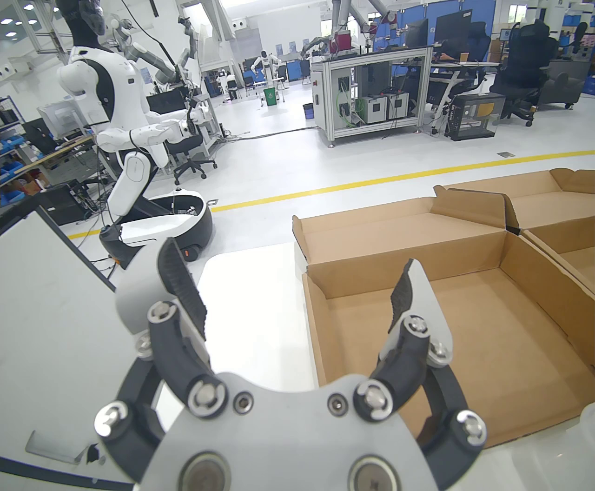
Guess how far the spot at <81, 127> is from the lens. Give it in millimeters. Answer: 3155 mm.
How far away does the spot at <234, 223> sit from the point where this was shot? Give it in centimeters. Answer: 186.9 cm.
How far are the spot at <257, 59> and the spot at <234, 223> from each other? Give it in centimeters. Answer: 515.7 cm.
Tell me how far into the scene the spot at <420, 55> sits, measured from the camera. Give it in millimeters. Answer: 2204 mm.
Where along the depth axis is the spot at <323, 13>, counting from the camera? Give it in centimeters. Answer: 467.9 cm.
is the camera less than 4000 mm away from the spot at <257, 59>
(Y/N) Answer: N.
